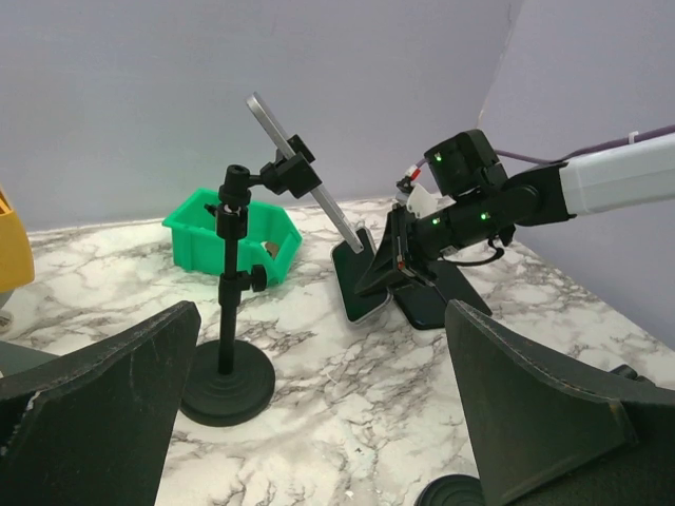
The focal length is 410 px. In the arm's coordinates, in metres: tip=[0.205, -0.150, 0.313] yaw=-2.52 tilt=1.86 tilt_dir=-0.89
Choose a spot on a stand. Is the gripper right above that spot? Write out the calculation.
Stand: pixel (230, 380)
Where the gripper would land: below the image
Gap right in the image ≈ -0.067 m
Gap up in the image ≈ 0.190 m
Image right, in the arm's axes = (cos(yaw), sin(yaw)) = (cos(-2.52), sin(-2.52)) = (-0.813, -0.582)
Image up, in the arm's axes = (-sin(yaw), cos(yaw)) = (0.582, -0.813)
Move = gap right · image right + gap up · image up = -0.067 · (-0.813, -0.582) + 0.190 · (0.582, -0.813) = (0.165, -0.115) m
Target = tip + move = (0.205, -0.150) + (0.165, -0.115) = (0.370, -0.265) m
Length of the move = √(0.165² + (-0.115)²) = 0.201 m
Lined up (within 0.02 m)? 0.201 ≥ 0.02, so no
